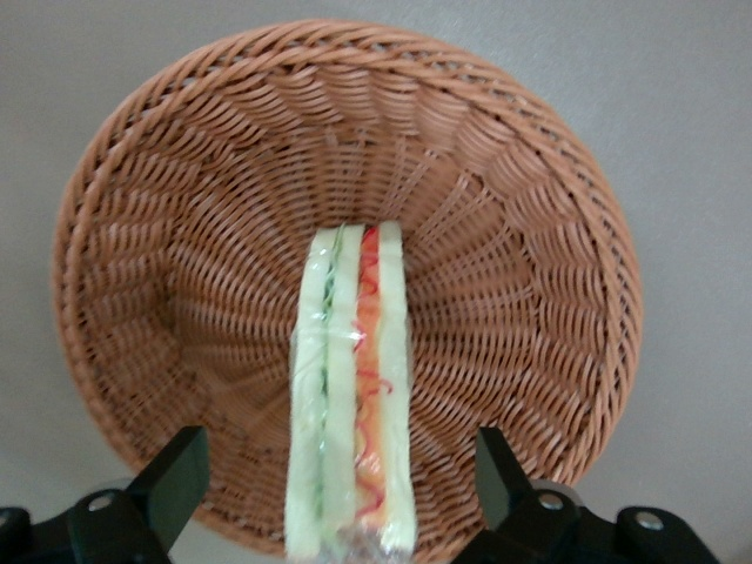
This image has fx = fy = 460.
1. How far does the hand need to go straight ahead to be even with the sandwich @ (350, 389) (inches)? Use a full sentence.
Measured along the approach axis, the fingertips are short of the sandwich @ (350, 389) by 1.0 inches.
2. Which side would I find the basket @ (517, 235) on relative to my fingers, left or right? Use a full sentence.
To reach the basket @ (517, 235), the hand has to go right.
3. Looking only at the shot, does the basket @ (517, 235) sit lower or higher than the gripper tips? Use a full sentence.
The basket @ (517, 235) is higher in the shot.
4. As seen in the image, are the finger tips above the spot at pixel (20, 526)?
Yes.
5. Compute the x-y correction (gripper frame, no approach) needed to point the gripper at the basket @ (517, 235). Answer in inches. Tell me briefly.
Shift 3.4 inches right and 2.6 inches up.
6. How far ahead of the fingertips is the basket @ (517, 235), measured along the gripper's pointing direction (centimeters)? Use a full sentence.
In the pointing direction, the distance still to close between the jaws and the basket @ (517, 235) is 9.0 centimeters.
